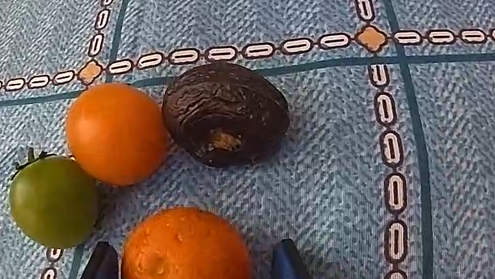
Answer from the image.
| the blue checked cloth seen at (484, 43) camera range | 13.1 centimeters. |
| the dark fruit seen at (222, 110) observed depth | 11.9 centimeters. |
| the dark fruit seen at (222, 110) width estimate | 4.0 centimeters. |
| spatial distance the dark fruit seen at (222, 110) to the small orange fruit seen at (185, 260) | 4.5 centimeters. |
